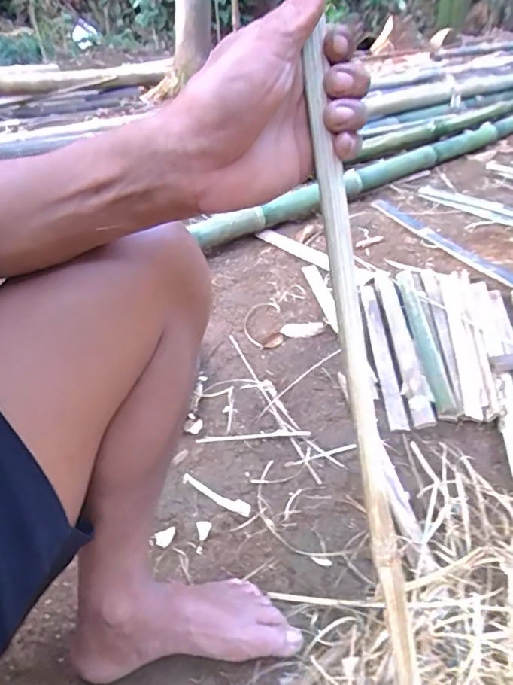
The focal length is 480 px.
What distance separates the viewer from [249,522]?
632 mm

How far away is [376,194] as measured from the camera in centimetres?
150.7

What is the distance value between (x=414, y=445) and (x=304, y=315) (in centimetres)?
38.0

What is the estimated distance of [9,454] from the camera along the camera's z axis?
320mm

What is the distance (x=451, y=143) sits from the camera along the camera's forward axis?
1764mm

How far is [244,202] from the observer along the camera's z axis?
10.50 inches

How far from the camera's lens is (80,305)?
0.308 meters

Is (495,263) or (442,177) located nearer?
(495,263)

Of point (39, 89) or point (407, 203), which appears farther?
point (39, 89)

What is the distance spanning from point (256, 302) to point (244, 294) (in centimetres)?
4.0

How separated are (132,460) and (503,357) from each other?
691 millimetres

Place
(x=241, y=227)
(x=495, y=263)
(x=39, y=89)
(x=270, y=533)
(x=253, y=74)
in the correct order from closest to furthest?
(x=253, y=74)
(x=270, y=533)
(x=495, y=263)
(x=241, y=227)
(x=39, y=89)

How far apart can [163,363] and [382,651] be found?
0.383 m

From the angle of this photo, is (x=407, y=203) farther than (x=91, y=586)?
Yes

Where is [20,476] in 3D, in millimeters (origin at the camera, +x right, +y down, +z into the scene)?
(-159, 90, 323)

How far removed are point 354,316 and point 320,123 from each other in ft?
0.367

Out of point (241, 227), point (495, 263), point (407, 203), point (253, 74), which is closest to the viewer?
point (253, 74)

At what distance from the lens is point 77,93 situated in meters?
2.397

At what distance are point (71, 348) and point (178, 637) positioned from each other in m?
0.331

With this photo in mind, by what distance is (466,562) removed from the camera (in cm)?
54.8

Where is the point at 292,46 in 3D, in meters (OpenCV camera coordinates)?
(0.017, -0.137, 0.223)

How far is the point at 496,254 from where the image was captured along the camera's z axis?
46.13 inches

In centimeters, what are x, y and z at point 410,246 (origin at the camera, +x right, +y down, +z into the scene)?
(38.8, -24.2, 121.3)
